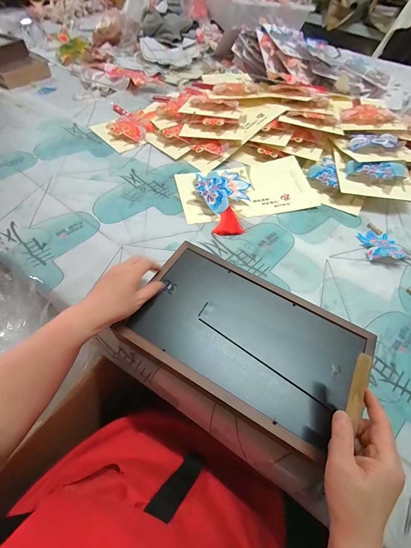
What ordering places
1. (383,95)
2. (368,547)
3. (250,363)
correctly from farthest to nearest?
(383,95) > (250,363) > (368,547)

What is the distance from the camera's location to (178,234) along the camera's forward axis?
0.53 meters

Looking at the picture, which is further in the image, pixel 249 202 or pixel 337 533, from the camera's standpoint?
pixel 249 202

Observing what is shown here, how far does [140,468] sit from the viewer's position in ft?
1.19

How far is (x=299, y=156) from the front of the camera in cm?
69.4

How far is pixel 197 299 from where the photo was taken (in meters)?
0.41

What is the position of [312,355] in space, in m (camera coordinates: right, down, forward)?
(0.156, 0.119, 0.368)

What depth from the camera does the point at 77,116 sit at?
2.589 ft

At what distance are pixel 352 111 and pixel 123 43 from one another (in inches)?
39.30

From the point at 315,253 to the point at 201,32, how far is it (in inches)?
51.91

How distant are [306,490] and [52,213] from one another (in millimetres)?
653

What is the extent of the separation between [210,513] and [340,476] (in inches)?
8.39

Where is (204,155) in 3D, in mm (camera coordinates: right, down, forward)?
(-4, -322, 687)

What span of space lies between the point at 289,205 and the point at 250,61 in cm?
75.2

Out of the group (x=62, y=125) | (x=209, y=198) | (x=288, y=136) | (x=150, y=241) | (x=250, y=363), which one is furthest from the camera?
(x=62, y=125)

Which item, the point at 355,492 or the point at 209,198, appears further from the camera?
the point at 209,198

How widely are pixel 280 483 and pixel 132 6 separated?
1.72 m

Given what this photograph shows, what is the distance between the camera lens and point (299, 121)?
69.9 centimetres

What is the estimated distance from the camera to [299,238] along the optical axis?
555 mm

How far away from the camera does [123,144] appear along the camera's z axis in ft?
2.36

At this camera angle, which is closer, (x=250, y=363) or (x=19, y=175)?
(x=250, y=363)

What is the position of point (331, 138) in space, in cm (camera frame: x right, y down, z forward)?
(35.8, -38.5, 71.9)

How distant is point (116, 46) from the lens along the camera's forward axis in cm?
108.7
